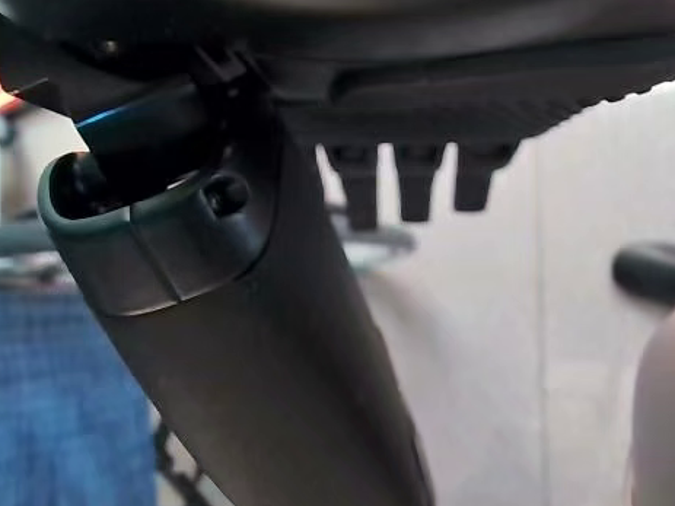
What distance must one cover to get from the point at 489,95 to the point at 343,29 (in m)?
0.024

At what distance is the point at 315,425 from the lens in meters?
0.067

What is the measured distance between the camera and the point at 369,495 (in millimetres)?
77

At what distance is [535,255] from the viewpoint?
0.581 m

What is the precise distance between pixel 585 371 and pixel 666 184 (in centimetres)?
24.8

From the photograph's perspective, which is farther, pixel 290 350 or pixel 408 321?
pixel 408 321

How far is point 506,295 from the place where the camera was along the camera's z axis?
1.956ft

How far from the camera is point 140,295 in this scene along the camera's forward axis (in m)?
0.054

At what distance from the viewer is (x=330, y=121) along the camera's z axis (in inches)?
2.71

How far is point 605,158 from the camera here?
0.545 m

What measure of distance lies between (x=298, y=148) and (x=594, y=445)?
63.8 centimetres

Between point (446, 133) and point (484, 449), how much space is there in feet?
2.098

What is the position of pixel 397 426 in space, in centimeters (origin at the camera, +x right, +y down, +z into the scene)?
(1.1, 3.2, 7.8)

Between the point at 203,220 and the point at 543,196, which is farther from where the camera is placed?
the point at 543,196

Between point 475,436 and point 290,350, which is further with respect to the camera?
point 475,436

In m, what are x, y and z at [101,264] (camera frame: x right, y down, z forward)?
(-0.028, 0.002, 0.054)

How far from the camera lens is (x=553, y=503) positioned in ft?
1.828

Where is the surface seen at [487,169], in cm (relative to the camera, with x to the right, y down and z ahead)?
(4.0, -2.2, 11.7)

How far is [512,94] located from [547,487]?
0.659 m

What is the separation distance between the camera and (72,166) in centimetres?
6.2
